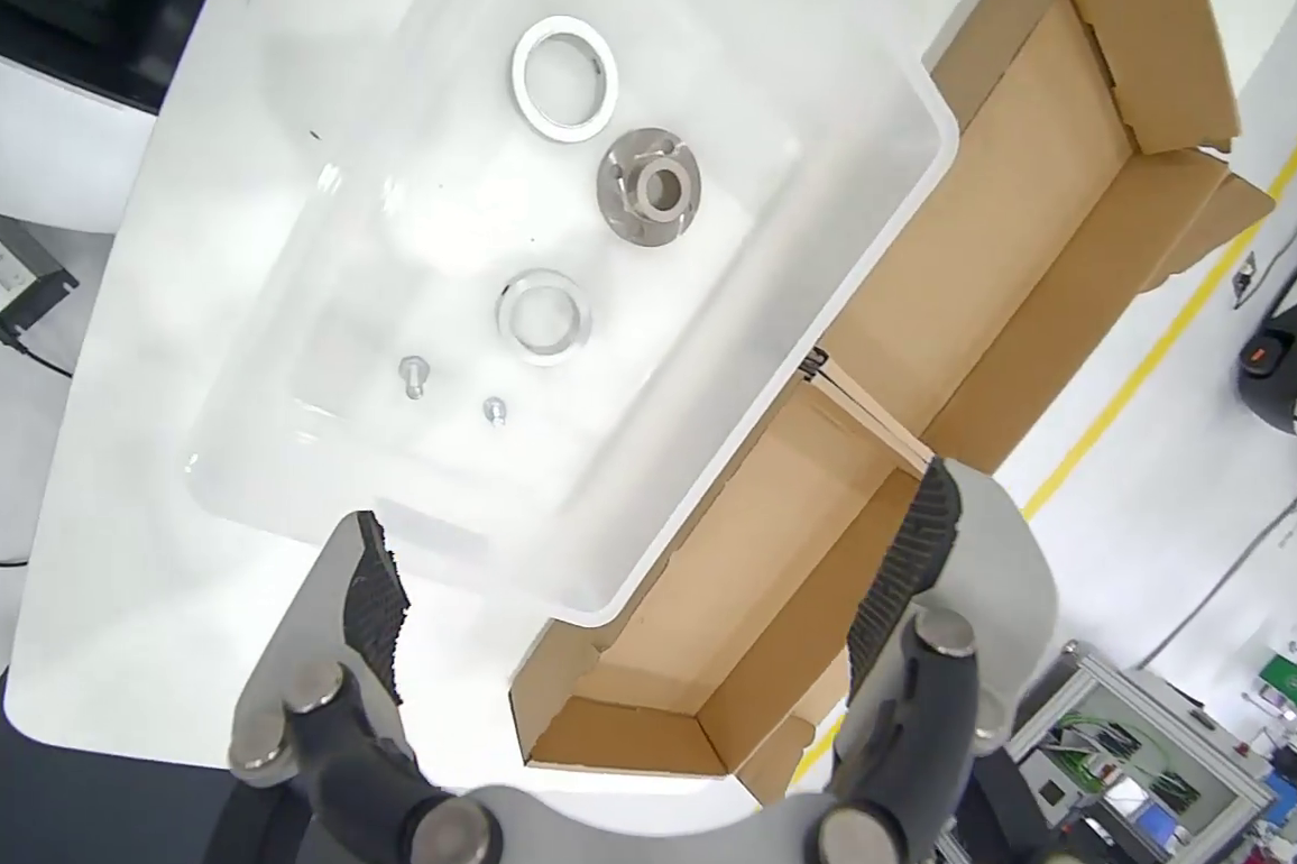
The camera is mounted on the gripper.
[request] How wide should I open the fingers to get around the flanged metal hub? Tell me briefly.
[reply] 5.2 cm, roughly.
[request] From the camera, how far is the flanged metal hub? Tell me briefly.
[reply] 26.4 cm, roughly.
